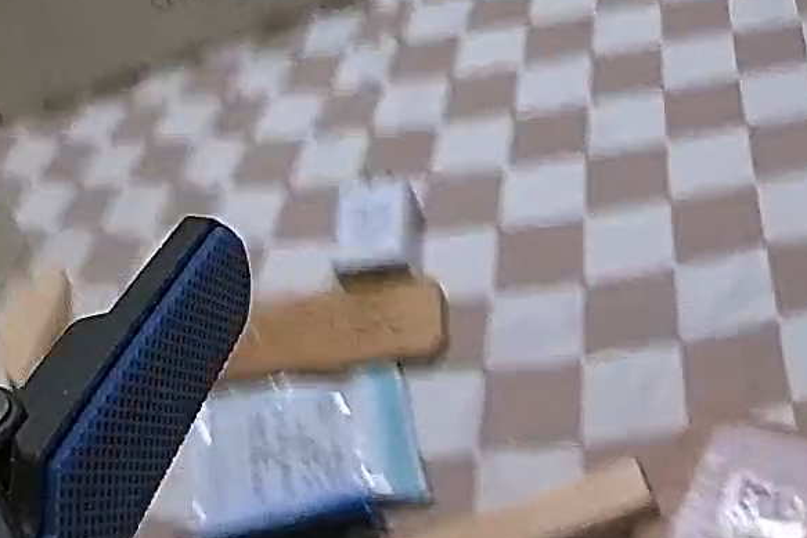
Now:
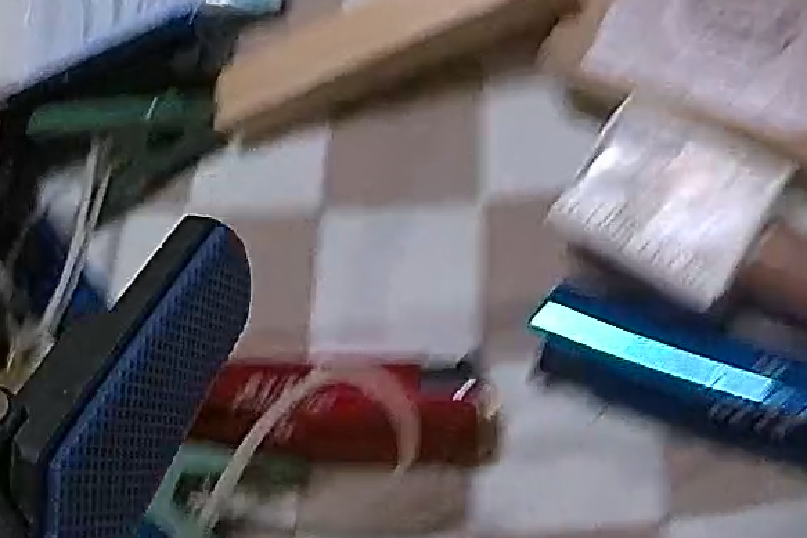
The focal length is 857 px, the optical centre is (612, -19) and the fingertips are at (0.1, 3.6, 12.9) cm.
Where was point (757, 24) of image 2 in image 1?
[782, 521]
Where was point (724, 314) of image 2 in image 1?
out of view
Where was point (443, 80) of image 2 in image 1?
out of view
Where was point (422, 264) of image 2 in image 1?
out of view
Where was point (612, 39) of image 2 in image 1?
out of view
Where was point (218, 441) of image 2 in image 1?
out of view
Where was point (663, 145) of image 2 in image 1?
out of view
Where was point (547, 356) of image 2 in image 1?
out of view
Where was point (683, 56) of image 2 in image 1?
out of view
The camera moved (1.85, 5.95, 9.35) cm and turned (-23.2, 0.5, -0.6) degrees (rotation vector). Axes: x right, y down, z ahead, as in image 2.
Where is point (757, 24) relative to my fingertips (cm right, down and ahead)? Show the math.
In image 1: (782, 521)
Lens distortion: too large to triangulate
Estimated depth ≈ 18.6 cm
Right of the camera = (x - centre x) · depth / focal length = (757 - 612) · 18.6 / 857 = 3.1 cm
Down from the camera = (y - centre y) · depth / focal length = (24 - (-19)) · 18.6 / 857 = 0.9 cm
From the fingertips = (right, down, depth) - fingertips = (3.1, 0.9, 18.6) - (0.1, 3.6, 12.9) = (3.0, -2.7, 5.7) cm
Between the fingers? no
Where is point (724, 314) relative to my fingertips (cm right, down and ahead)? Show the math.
In image 1: out of view, so can't triangulate
Estimated depth ≈ 16.1 cm
Right of the camera ≈ 2.2 cm
Down from the camera ≈ 6.7 cm
From the fingertips = (right, down, depth) - fingertips = (2.2, 6.7, 16.1) - (0.1, 3.6, 12.9) = (2.1, 3.1, 3.2) cm
Between the fingers? no
